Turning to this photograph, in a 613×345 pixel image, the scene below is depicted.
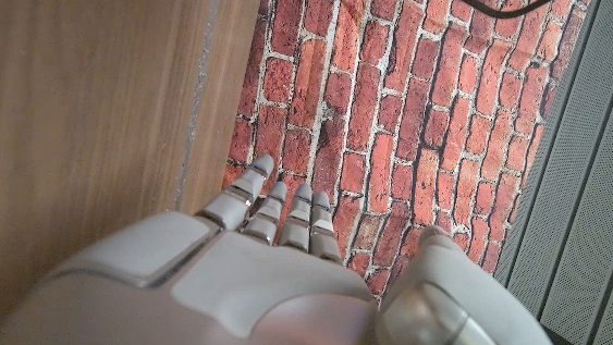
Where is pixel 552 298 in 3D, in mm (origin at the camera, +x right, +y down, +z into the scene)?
(1166, 552, 1015)

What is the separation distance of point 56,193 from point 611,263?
1.60m

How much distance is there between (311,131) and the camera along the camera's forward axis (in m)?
0.55

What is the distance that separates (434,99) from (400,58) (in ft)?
0.43

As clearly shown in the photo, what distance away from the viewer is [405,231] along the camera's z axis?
1.932ft

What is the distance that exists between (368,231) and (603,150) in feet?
4.17

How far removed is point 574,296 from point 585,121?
0.77m

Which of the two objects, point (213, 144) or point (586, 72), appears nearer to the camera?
point (213, 144)

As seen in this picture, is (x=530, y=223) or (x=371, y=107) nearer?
(x=371, y=107)

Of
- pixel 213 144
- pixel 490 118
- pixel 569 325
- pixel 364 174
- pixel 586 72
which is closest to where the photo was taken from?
pixel 213 144

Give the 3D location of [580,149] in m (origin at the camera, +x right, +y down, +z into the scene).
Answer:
(1.326, -0.103, 1.066)

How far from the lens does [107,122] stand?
0.488 ft

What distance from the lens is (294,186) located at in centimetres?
53.4

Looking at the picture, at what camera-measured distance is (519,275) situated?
1167 millimetres

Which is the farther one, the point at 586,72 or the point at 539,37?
the point at 586,72

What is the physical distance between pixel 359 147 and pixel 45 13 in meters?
0.51

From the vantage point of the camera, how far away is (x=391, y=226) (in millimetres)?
581

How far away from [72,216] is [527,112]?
2.936ft

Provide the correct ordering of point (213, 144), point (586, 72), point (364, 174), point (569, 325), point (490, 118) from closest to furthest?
point (213, 144)
point (364, 174)
point (490, 118)
point (569, 325)
point (586, 72)

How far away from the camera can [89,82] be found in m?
0.13

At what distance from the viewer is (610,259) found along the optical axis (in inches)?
34.51

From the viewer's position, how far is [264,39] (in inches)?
20.80

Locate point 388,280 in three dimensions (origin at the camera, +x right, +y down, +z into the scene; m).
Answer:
(0.223, 0.271, 0.623)
